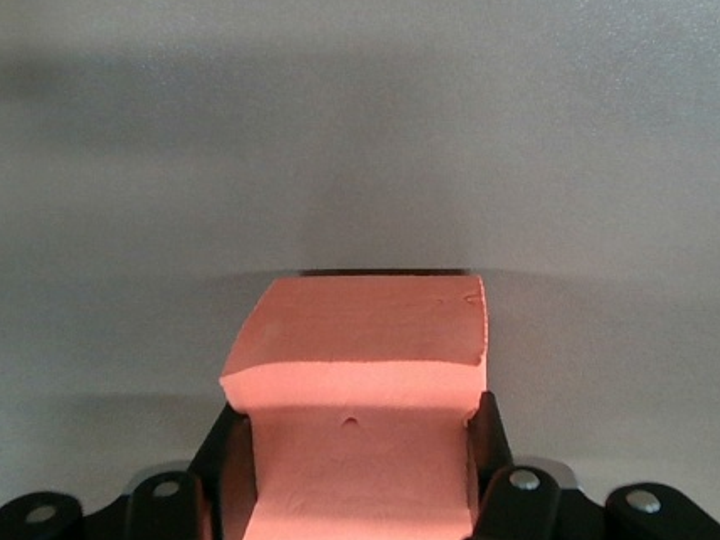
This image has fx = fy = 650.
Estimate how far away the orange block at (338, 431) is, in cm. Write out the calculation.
Physical span ≈ 4.6 cm
Edge pixels: (253, 431), (465, 431)
Apparent span = 465 - 253 = 212 px
Distance = focal length × physical span / apparent span = 650 × 4.6 / 212 = 14.1 cm
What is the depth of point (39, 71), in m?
0.20
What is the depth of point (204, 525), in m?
0.11
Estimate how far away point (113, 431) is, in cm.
22.4
